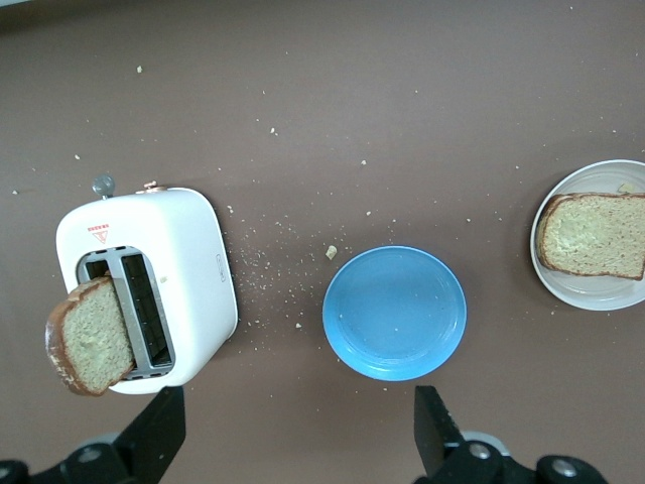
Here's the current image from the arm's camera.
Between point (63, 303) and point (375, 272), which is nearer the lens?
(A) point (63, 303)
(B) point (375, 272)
A

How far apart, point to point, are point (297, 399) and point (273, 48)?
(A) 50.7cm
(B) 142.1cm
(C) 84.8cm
A

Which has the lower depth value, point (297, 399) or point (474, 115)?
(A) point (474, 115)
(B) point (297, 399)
A

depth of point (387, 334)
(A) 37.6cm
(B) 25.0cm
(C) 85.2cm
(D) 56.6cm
D

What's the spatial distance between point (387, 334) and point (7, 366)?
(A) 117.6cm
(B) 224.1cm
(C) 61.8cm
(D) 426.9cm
C

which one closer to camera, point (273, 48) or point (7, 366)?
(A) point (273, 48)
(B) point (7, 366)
A

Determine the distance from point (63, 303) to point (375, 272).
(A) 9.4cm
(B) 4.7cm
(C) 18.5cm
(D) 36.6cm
D

